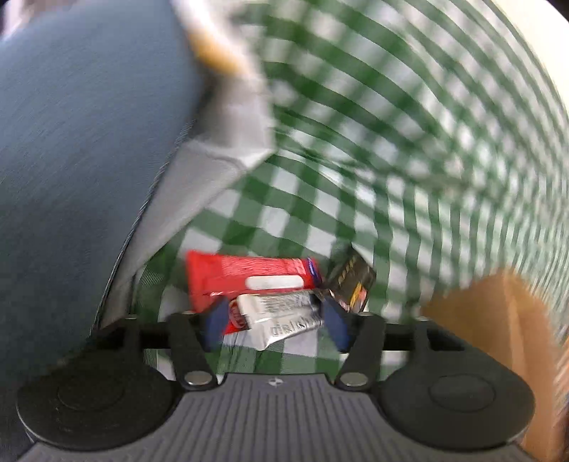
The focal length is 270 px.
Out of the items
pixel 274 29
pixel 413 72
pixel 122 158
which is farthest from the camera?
pixel 413 72

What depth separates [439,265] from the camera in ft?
1.207

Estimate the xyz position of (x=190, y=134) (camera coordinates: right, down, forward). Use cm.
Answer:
(-9.9, -11.8, 27.3)

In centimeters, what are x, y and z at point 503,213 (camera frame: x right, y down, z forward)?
(51.9, -5.6, 44.0)

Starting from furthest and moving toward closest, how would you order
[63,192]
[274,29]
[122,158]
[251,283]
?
[274,29] > [251,283] > [122,158] > [63,192]

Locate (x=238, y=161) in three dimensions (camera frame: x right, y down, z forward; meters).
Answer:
(-0.036, -0.070, 0.236)

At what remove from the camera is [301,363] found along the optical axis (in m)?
0.218

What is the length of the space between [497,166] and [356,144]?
1.003 feet

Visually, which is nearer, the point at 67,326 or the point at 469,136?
the point at 67,326

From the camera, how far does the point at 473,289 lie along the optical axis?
24.4cm

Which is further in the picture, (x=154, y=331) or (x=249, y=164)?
(x=249, y=164)

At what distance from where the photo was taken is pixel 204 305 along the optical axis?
17.3 cm

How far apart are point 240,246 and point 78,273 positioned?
0.160m

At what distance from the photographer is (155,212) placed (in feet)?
0.669

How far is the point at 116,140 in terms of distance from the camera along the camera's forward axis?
11.6 centimetres

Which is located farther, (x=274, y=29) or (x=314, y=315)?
(x=274, y=29)

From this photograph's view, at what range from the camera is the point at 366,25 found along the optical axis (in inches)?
9.04

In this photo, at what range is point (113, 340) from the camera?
0.238 feet

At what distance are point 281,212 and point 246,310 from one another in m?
0.139

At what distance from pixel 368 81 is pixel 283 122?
5.44 inches

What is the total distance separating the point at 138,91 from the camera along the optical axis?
0.408 feet

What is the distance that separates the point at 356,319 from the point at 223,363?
138 millimetres

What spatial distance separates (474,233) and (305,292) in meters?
0.441
